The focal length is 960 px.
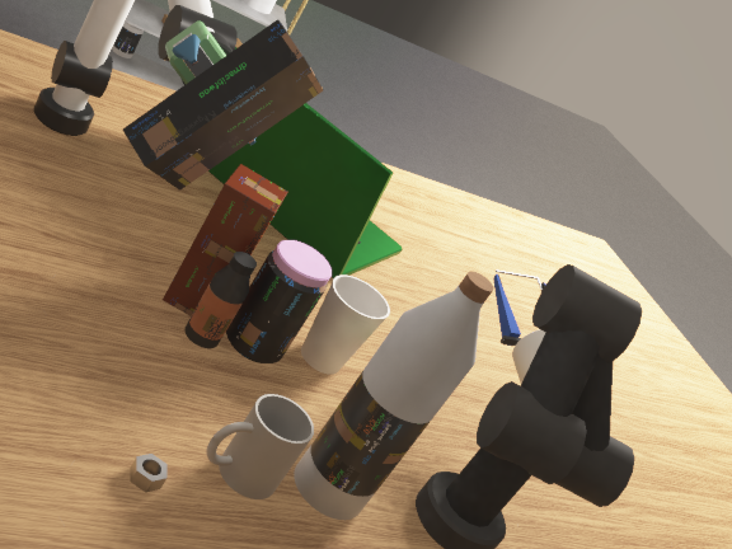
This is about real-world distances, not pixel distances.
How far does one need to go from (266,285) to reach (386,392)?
25.1 centimetres

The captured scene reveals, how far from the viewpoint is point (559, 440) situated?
3.429ft

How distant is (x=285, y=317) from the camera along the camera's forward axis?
115.7cm

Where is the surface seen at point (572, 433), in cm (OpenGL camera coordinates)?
(22.2, -17.2, -105.3)

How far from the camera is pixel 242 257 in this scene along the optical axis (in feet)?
3.700

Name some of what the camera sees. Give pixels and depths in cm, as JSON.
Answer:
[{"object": "box", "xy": [224, 107], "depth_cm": 83.8}, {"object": "jar", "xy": [278, 301], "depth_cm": 114.6}, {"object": "nut", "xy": [146, 478], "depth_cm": 92.3}, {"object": "bottle", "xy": [393, 400], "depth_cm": 96.9}]

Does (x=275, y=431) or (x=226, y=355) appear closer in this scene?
(x=275, y=431)

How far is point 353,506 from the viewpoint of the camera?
3.421 feet

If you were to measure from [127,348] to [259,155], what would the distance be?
0.473 m

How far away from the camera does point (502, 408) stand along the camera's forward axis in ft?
3.494

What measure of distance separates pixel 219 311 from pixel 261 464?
229 mm

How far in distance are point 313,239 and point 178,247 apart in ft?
0.769

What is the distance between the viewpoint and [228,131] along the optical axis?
0.878 meters

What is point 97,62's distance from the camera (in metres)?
1.355

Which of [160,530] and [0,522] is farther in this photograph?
[160,530]

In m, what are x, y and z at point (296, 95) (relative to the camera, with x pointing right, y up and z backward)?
(-0.065, 0.168, -0.898)

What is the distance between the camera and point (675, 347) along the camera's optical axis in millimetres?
2002
